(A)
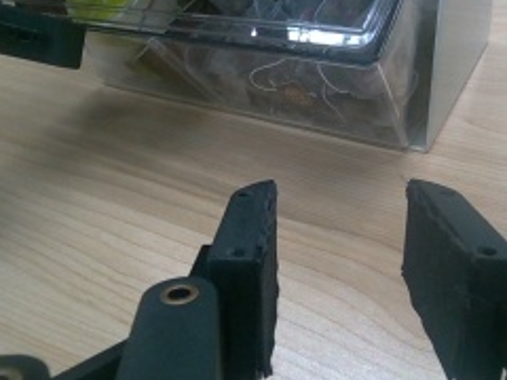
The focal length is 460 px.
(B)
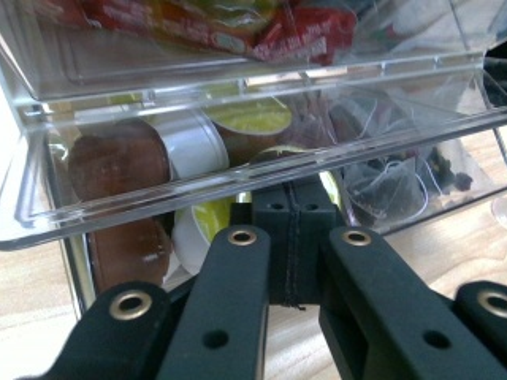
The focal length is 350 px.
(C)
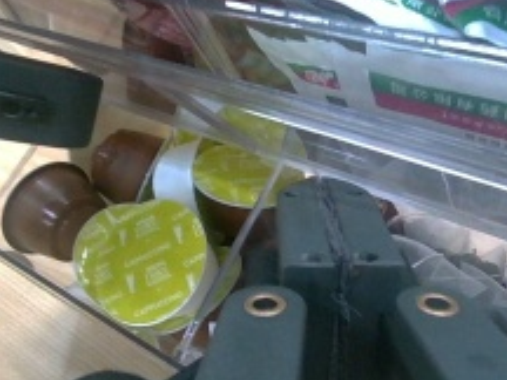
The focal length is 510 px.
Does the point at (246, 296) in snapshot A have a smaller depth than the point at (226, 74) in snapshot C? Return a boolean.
true
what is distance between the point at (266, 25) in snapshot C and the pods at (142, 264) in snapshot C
12.2 centimeters
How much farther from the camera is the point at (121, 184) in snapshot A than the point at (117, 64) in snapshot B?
13.3 centimeters
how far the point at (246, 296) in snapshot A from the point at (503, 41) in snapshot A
29.8 centimeters
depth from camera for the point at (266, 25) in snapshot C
12.4 centimeters
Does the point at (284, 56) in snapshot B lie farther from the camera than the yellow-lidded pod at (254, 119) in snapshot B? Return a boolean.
false
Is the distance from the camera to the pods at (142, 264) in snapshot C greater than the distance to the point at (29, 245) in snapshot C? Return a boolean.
false
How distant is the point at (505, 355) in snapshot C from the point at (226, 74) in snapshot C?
12.0 centimeters
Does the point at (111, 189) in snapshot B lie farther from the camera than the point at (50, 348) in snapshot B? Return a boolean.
false
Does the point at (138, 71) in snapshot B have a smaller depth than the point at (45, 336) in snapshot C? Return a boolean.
true
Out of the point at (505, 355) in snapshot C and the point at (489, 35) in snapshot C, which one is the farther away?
the point at (489, 35) in snapshot C
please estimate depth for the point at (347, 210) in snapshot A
21.9 centimeters
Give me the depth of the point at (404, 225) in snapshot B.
18.2 centimeters
